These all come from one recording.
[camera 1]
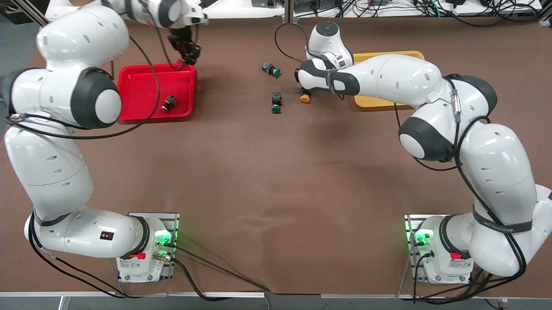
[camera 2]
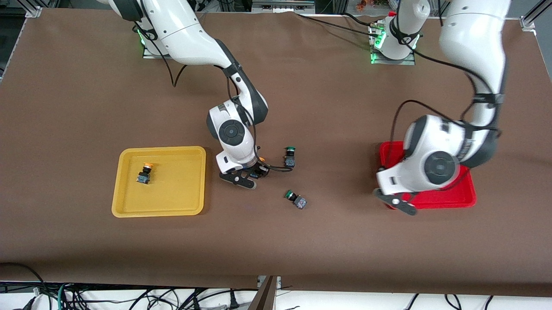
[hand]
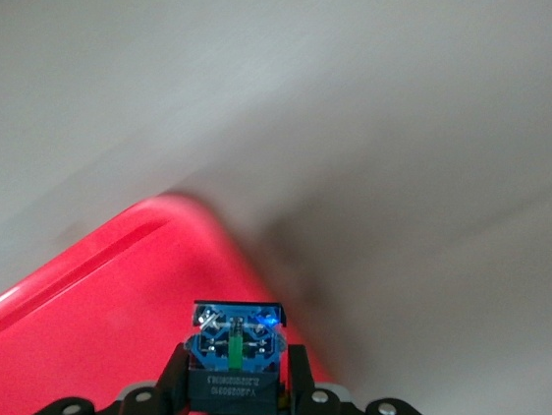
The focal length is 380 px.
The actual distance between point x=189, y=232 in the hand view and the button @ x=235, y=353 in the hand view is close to 0.13m.
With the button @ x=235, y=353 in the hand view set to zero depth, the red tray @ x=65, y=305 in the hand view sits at 0.13m.
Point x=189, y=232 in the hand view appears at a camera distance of 0.25m.
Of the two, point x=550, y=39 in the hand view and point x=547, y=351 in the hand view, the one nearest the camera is point x=550, y=39 in the hand view.
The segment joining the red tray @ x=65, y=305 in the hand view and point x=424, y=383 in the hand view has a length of 0.29m.
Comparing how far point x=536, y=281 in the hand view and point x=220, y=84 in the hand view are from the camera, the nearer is point x=220, y=84 in the hand view.
